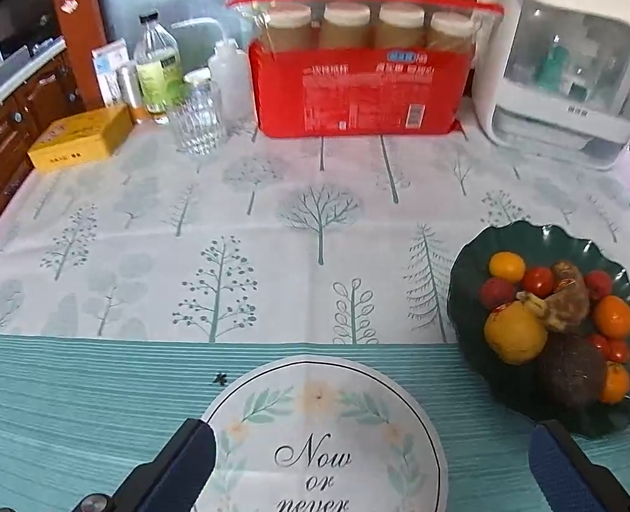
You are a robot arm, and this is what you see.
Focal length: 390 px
(1) whats closer to the camera the spot at pixel <328, 485> or the spot at pixel <451, 163>
Solution: That would be the spot at pixel <328, 485>.
(2) whats closer to the camera the spot at pixel <92, 100> or the spot at pixel <506, 441>
Solution: That would be the spot at pixel <506, 441>.
(3) whats closer to the camera the spot at pixel <254, 193> or the spot at pixel <441, 387>
Solution: That would be the spot at pixel <441, 387>.
